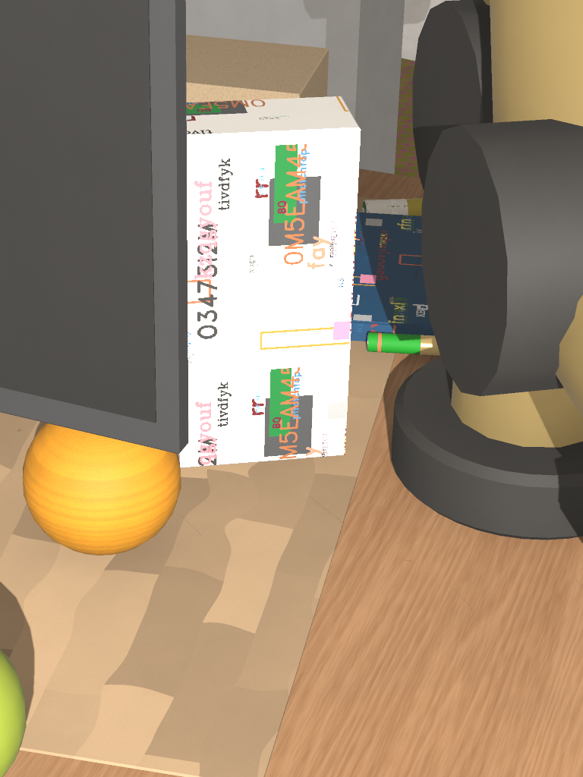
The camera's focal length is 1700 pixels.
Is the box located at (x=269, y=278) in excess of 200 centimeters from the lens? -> no
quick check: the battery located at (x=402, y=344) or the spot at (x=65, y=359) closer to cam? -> the spot at (x=65, y=359)
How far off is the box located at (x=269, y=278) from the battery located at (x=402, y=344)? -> approx. 15.8 centimeters
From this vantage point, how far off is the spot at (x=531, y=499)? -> approx. 75.4 centimeters
